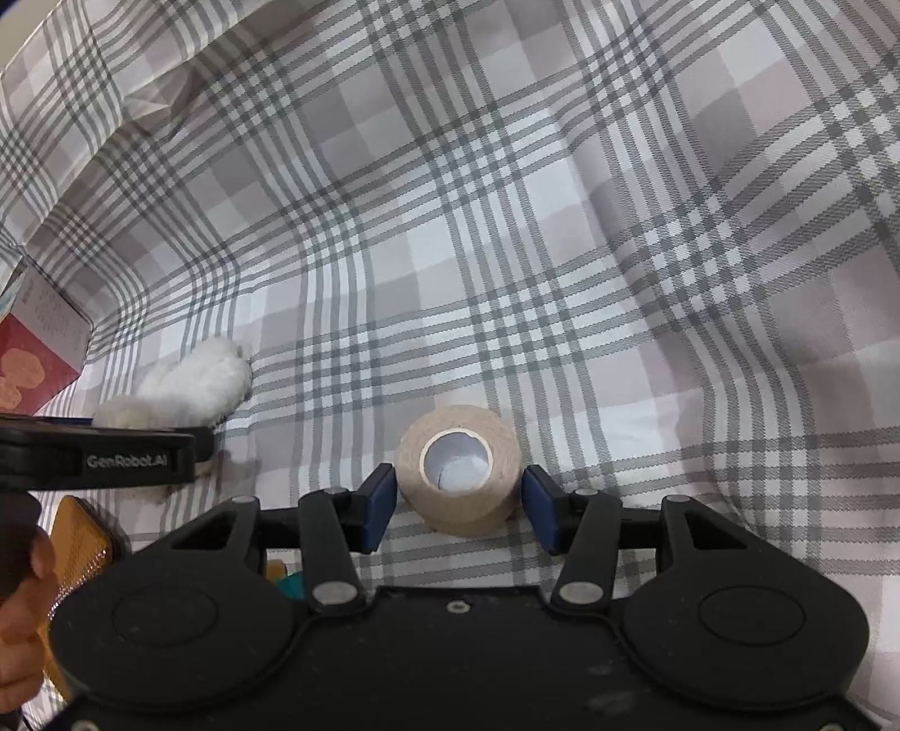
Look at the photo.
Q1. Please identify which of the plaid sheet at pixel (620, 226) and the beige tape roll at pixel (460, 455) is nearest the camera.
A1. The nearer to the camera, of the plaid sheet at pixel (620, 226) and the beige tape roll at pixel (460, 455), is the beige tape roll.

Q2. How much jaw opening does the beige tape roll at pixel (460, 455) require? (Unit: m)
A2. A grasp on the beige tape roll at pixel (460, 455) requires a jaw opening of about 0.040 m.

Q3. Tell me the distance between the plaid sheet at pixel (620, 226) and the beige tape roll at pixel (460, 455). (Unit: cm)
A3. The Euclidean distance from the plaid sheet at pixel (620, 226) to the beige tape roll at pixel (460, 455) measures 11.6 cm.

